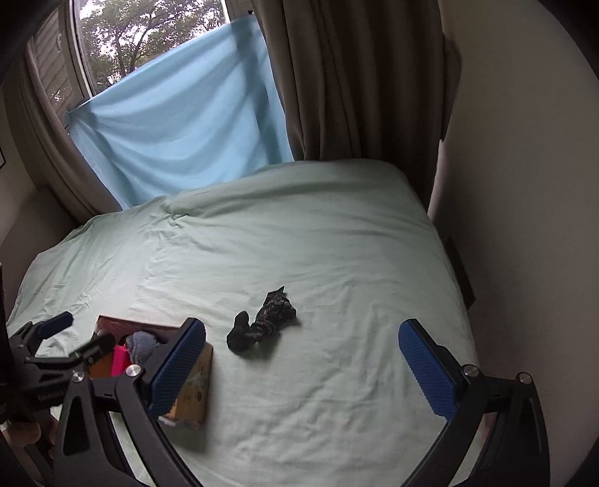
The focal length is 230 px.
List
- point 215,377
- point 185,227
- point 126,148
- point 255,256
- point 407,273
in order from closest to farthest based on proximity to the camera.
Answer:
1. point 215,377
2. point 407,273
3. point 255,256
4. point 185,227
5. point 126,148

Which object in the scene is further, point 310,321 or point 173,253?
point 173,253

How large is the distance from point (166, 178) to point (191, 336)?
46.74 inches

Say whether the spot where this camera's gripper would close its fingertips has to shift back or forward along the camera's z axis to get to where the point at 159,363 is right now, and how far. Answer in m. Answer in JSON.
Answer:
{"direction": "back", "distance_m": 0.058}

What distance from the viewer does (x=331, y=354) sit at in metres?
0.37

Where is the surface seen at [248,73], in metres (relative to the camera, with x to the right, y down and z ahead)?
(-0.196, -0.688, 0.653)

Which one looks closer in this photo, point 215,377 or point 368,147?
point 215,377

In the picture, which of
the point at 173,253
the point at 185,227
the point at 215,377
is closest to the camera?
the point at 215,377

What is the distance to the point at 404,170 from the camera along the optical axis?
751 mm

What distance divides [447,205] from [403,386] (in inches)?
24.31

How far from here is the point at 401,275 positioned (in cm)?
43.2

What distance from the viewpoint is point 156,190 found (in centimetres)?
104.8

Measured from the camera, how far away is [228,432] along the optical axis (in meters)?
0.30

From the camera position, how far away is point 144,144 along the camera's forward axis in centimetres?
83.5

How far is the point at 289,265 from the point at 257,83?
0.72 m

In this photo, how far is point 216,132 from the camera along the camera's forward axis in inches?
33.23

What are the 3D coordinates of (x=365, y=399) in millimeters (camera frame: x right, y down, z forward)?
(104, 232, 305)

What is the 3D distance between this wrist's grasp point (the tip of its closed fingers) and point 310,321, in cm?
29.9

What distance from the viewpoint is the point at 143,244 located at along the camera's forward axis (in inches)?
26.63

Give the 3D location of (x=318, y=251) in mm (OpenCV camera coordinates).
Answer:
(40, -6, 512)

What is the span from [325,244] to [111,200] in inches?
52.36

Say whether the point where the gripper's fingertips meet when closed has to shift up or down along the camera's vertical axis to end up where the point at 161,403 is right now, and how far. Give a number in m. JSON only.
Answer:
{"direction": "down", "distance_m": 0.020}

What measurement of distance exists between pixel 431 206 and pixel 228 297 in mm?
789

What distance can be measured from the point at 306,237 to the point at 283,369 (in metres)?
0.30

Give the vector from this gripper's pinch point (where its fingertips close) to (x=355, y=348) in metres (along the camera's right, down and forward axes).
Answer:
(0.095, 0.125, 0.236)

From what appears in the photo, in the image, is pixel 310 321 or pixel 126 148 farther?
pixel 126 148

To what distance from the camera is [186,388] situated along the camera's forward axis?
299mm
